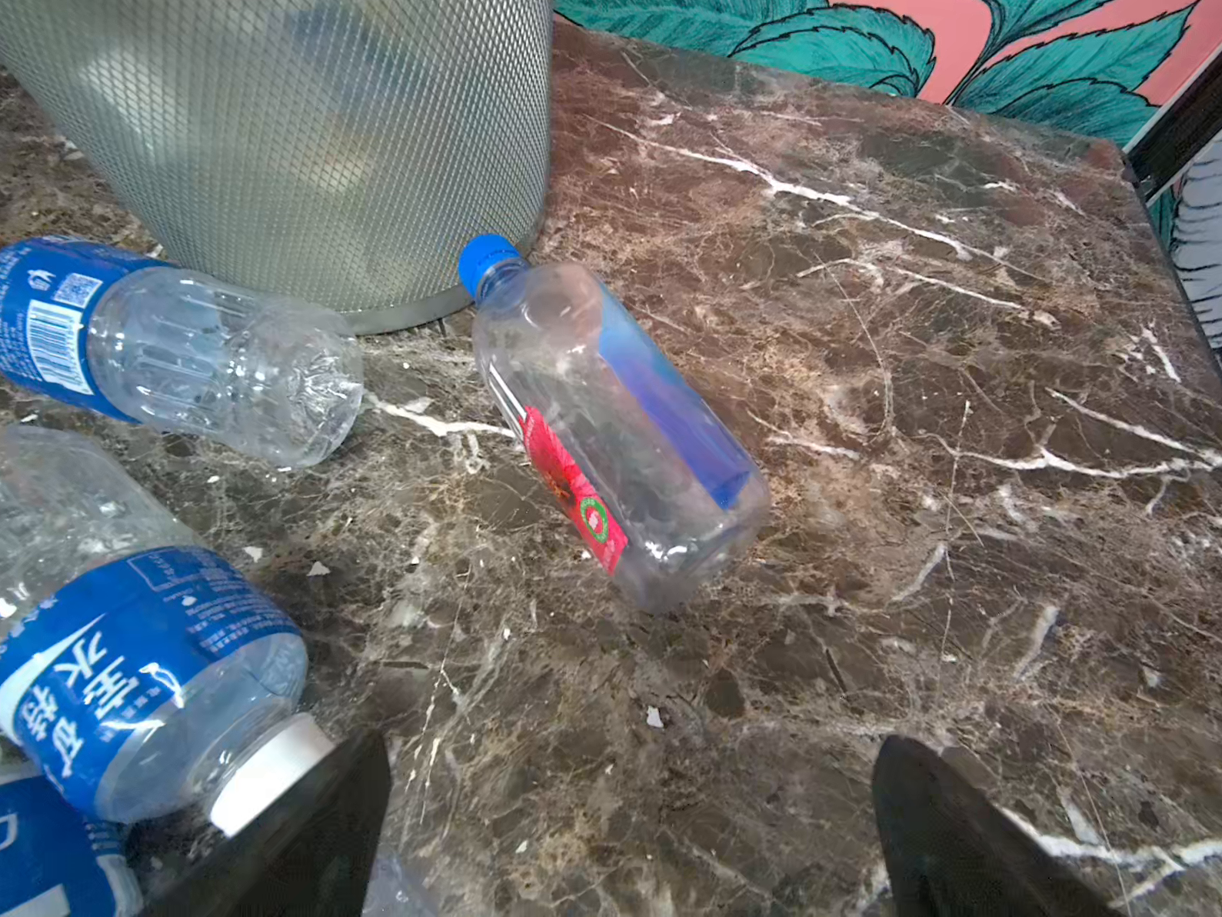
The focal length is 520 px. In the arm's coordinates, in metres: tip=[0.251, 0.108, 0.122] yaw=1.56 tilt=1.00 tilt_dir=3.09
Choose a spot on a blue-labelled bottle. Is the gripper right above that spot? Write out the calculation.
Blue-labelled bottle: pixel (656, 482)
Spot straight below the gripper: (601, 780)
Offset right in the picture ≈ 0.015 m
Offset up in the picture ≈ 0.082 m
Picture right, in the arm's axes = (cos(yaw), sin(yaw)) = (cos(1.56), sin(1.56)) = (0.011, 1.000)
Picture up, in the arm's axes = (-sin(yaw), cos(yaw)) = (-1.000, 0.011)
Move = offset right × picture right + offset up × picture up = 0.015 × (0.011, 1.000) + 0.082 × (-1.000, 0.011) = (-0.082, 0.016) m
New position = tip + move = (0.251, 0.108) + (-0.082, 0.016) = (0.169, 0.124) m
Distance to move = √((-0.082)² + 0.016²) = 0.084 m
Lined up (within 0.02 m)? 0.084 ≥ 0.02, so no
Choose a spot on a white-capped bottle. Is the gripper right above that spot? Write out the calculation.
White-capped bottle: pixel (138, 665)
Spot straight below the gripper: (601, 780)
Offset right in the picture ≈ -0.127 m
Offset up in the picture ≈ 0.025 m
Picture right, in the arm's axes = (cos(yaw), sin(yaw)) = (cos(1.56), sin(1.56)) = (0.011, 1.000)
Picture up, in the arm's axes = (-sin(yaw), cos(yaw)) = (-1.000, 0.011)
Move = offset right × picture right + offset up × picture up = -0.127 × (0.011, 1.000) + 0.025 × (-1.000, 0.011) = (-0.026, -0.127) m
New position = tip + move = (0.251, 0.108) + (-0.026, -0.127) = (0.225, -0.019) m
Distance to move = √((-0.026)² + (-0.127)²) = 0.130 m
Lined up (within 0.02 m)? 0.130 ≥ 0.02, so no
